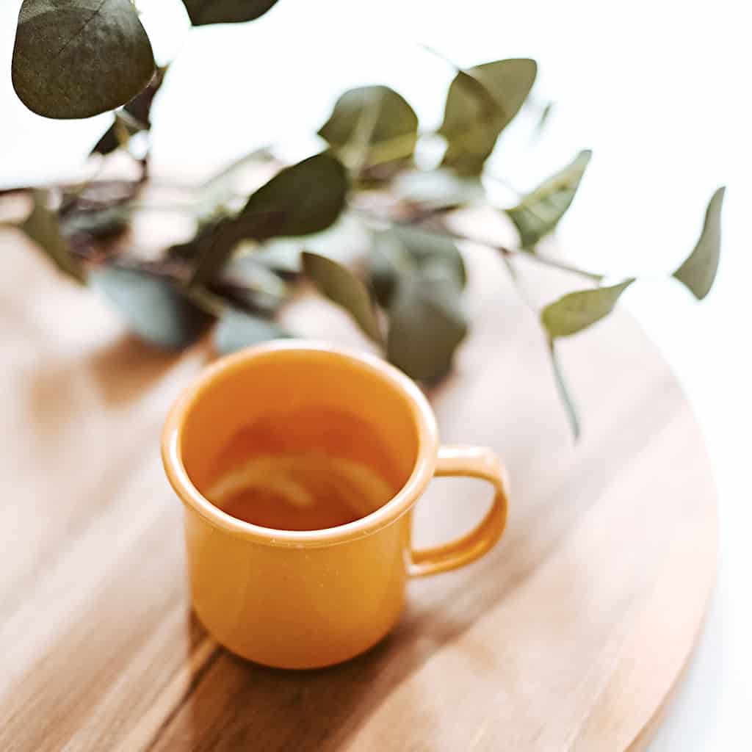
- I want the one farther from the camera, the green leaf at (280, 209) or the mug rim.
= green leaf
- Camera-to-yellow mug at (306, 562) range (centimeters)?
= 44.6
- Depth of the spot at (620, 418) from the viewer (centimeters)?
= 57.0
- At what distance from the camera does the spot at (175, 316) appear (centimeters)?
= 58.8
